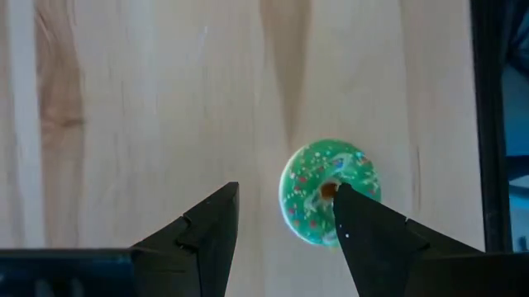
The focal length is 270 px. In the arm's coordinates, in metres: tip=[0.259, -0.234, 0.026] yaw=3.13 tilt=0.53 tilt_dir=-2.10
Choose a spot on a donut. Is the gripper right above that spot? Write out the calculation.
Donut: at (327, 163)
Going straight down, the gripper lands at: (270, 194)
Error right in the image ≈ 0.025 m
Error up in the image ≈ 0.015 m
Image right, in the arm's axes = (cos(yaw), sin(yaw)) = (cos(3.13), sin(3.13)) = (-1.000, 0.012)
Image up, in the arm's axes = (-sin(yaw), cos(yaw)) = (-0.012, -1.000)
Move = error right × image right + error up × image up = 0.025 × (-1.000, 0.012) + 0.015 × (-0.012, -1.000) = (-0.025, -0.015) m
New position = tip + move = (0.259, -0.234) + (-0.025, -0.015) = (0.234, -0.249) m
Distance to move = √((-0.025)² + (-0.015)²) = 0.029 m
Lined up (within 0.02 m)? 0.029 ≥ 0.02, so no
